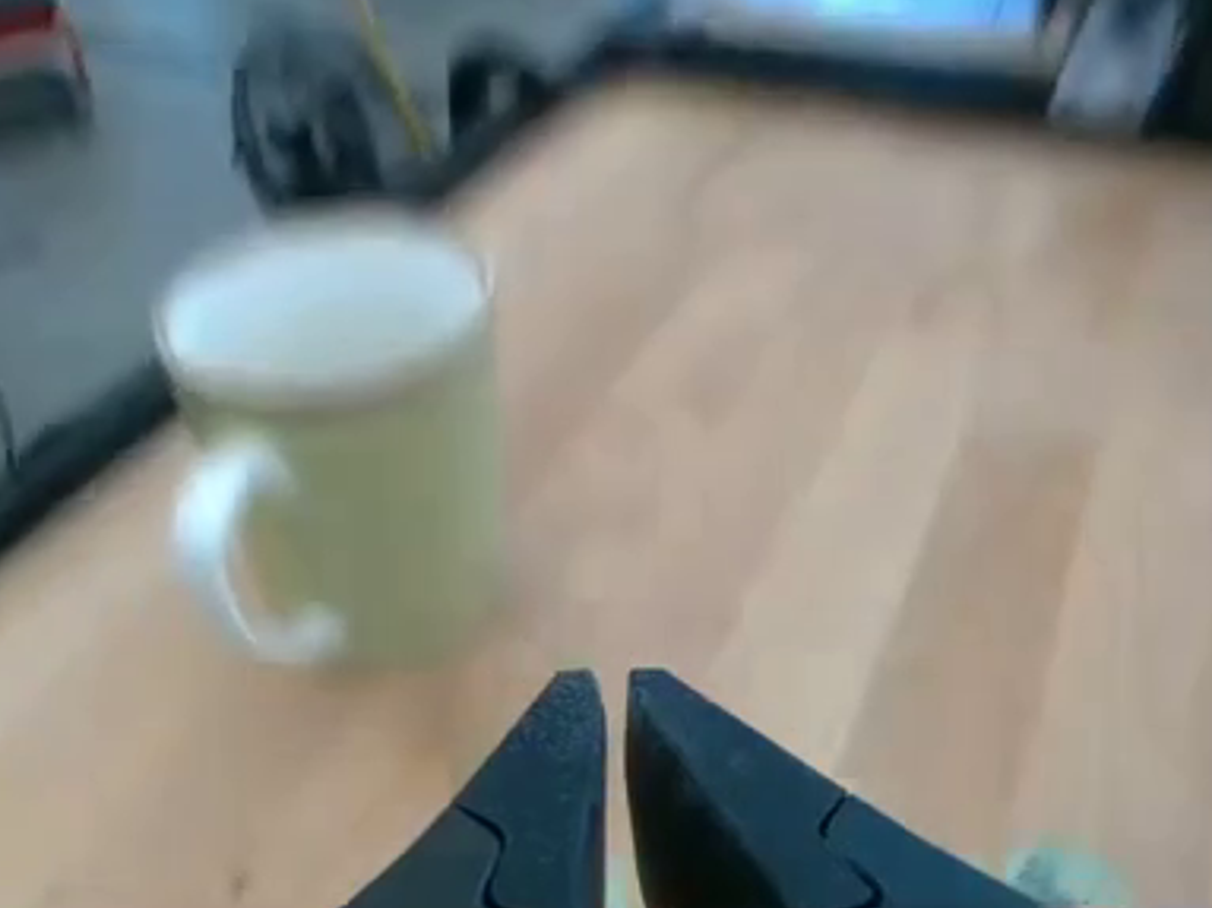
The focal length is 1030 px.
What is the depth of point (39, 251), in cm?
263.8
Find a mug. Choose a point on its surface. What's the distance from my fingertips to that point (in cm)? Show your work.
Where the fingertips would meet: pixel (603, 703), depth ≈ 11.0 cm
Mug: pixel (327, 321), depth ≈ 30.8 cm
Ahead = object depth − fingertip depth = 30.8 − 11.0 = 19.8 cm
Right of the fingertips ≈ -6.4 cm
Down from the fingertips ≈ -8.0 cm
Total distance = √(ahead² + right² + down²) = √(19.8² + (-6.4)² + (-8.0)²) = 22.3 cm
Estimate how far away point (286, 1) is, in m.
4.10
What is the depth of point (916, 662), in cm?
34.0
